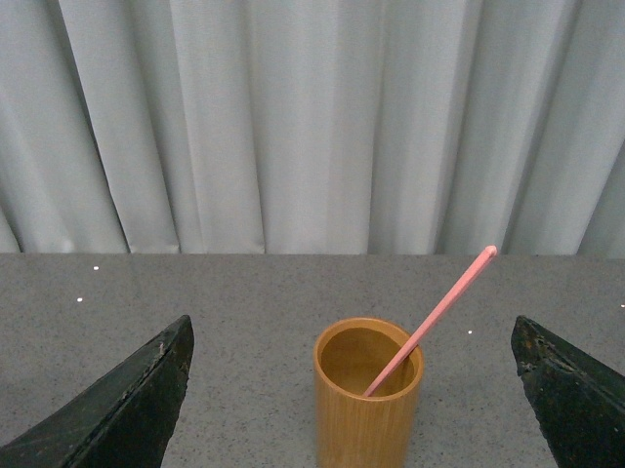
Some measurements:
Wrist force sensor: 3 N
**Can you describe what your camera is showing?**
A brown cylindrical cup with a pink stick leaning in it stands on a speckled grey surface in front of a pale grey curtain, with dark gripper fingers at either side.

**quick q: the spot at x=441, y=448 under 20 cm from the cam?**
no

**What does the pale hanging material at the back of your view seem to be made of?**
Fabric

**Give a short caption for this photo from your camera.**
Pink stick in a brown cup

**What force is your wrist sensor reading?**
3 N

